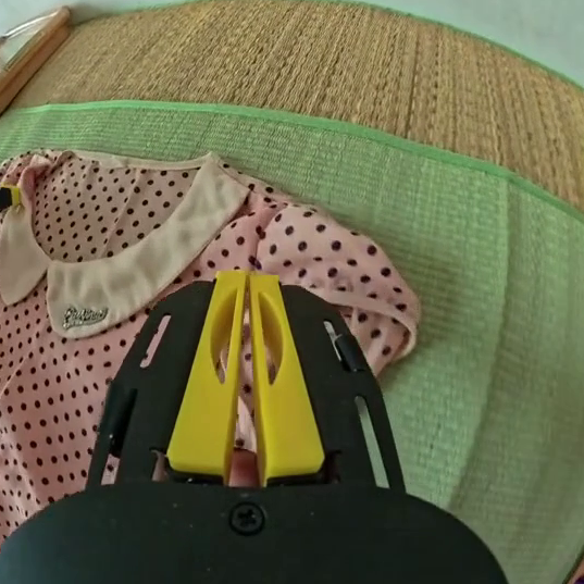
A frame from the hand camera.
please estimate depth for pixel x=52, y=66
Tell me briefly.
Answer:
It's roughly 39.5 centimeters from the lens.
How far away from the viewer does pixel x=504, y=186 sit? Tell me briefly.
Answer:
Approximately 25.6 centimeters.
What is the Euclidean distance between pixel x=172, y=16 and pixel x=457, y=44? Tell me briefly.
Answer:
roughly 47.0 centimeters
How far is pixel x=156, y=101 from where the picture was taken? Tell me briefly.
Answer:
Approximately 31.6 centimeters.
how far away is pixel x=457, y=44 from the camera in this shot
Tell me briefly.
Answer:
It's roughly 31.6 centimeters from the lens.
